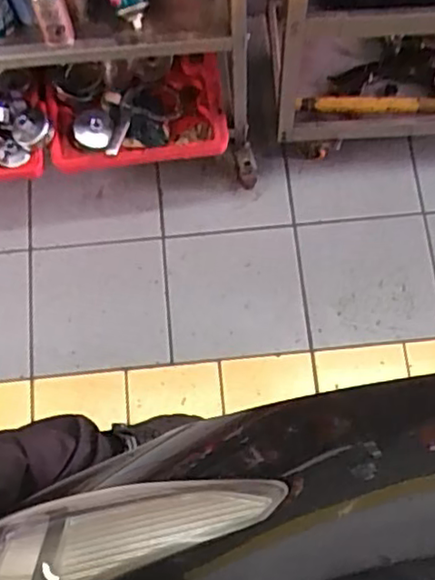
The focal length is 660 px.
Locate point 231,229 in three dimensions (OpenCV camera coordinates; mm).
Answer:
(34, -141, 1581)

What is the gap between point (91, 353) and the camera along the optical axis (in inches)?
58.25

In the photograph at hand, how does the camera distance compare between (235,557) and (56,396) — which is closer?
(235,557)

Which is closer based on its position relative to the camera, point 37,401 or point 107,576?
point 107,576

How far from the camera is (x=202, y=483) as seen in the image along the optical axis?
1.912ft

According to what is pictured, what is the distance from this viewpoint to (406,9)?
121.1cm

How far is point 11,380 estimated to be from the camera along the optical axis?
1.465m

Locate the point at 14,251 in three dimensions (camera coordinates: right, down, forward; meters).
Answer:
(-0.470, -0.086, 1.564)

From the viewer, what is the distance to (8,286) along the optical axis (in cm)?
154.0

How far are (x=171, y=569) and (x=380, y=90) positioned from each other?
1310mm

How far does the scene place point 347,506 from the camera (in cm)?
67.6

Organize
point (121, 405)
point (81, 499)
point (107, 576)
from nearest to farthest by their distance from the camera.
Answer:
point (107, 576)
point (81, 499)
point (121, 405)

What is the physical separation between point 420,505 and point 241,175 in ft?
3.306

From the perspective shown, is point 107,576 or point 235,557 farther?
point 235,557

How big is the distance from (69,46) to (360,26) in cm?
52.6

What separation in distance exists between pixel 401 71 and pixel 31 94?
33.34 inches

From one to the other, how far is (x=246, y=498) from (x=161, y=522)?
0.077 m

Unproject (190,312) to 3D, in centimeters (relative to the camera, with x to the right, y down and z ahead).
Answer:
(-6.1, 5.3, 151.3)

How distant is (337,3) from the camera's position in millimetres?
1235

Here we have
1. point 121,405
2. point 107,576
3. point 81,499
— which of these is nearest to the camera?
point 107,576

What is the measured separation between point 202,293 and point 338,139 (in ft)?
1.558

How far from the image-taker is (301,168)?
160.9 cm

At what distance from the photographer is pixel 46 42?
119.1 centimetres
